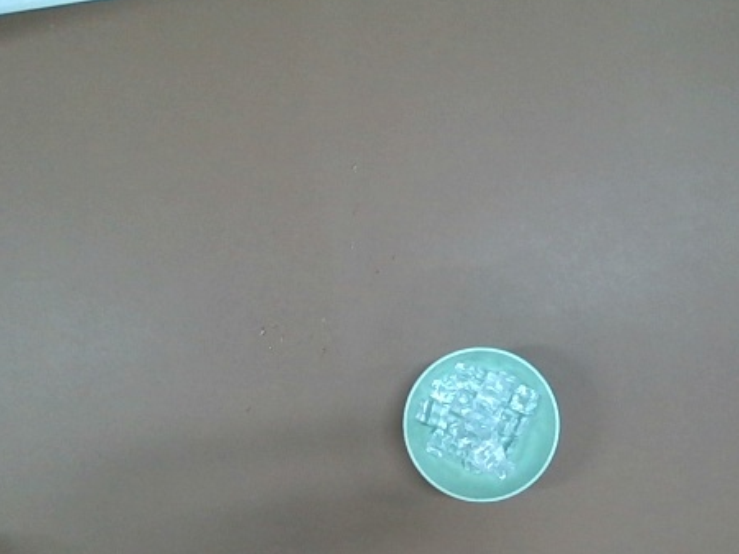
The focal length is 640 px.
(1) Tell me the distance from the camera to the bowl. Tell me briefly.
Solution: Maybe 0.568 m.
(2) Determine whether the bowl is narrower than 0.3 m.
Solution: yes
